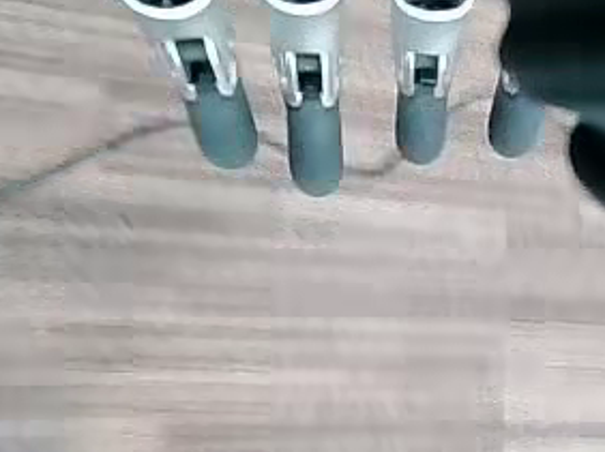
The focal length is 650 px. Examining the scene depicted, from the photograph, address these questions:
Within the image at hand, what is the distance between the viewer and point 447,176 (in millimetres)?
650

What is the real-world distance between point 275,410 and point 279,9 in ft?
1.540

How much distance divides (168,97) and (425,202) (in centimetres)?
25.4

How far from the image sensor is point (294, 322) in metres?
0.603

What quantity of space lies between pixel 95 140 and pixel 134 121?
0.036 meters

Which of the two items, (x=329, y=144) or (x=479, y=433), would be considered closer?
(x=329, y=144)

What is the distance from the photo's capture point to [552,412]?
0.615 meters

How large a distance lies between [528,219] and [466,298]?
0.363 ft

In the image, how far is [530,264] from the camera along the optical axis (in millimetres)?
642

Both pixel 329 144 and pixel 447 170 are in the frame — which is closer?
pixel 329 144

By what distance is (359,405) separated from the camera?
1.954 feet

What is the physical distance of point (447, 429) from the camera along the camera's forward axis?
60.1 centimetres

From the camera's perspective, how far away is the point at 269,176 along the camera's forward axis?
626mm

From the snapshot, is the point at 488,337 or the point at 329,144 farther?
the point at 488,337

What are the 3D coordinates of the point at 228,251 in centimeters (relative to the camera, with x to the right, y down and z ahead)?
(-6.4, 2.4, 60.7)

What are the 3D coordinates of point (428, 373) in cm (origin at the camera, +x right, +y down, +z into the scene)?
(12.1, 14.4, 60.9)

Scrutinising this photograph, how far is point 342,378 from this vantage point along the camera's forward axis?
0.599m

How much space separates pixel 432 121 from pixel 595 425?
56.2cm

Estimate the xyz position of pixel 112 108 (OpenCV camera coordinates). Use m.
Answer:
(-0.158, -0.099, 0.617)

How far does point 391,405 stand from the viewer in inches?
23.59

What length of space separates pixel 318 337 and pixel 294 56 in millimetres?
446
